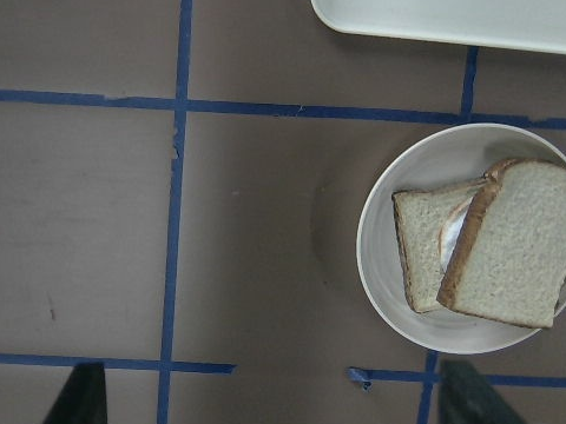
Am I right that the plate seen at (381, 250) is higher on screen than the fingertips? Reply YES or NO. YES.
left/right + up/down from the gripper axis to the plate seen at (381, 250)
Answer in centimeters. Right: 12.0 centimeters and down: 3.8 centimeters.
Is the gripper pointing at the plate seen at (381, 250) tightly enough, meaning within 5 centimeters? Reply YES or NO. NO.
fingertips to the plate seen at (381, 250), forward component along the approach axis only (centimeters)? Around 31.0 centimeters.
